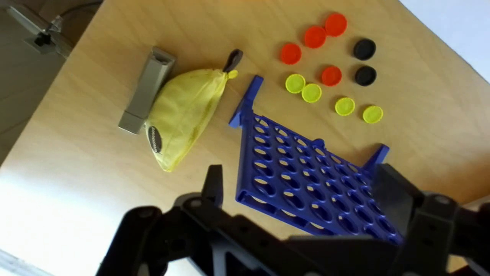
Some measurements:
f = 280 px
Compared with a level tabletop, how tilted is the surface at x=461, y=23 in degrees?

1 deg

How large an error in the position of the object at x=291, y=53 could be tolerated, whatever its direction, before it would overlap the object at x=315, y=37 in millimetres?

11 mm

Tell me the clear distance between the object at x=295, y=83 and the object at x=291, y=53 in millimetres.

18 mm

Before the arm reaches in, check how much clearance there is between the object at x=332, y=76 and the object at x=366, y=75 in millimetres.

22 mm

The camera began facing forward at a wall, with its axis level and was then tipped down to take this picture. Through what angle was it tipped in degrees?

62 deg

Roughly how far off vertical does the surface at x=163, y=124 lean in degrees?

76 deg

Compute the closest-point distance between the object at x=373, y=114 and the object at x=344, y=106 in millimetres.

20 mm

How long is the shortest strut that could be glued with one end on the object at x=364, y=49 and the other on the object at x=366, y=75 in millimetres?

11 mm

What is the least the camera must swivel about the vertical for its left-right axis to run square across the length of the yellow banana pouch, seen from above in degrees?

28 deg

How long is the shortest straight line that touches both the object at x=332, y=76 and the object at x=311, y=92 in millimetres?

9 mm

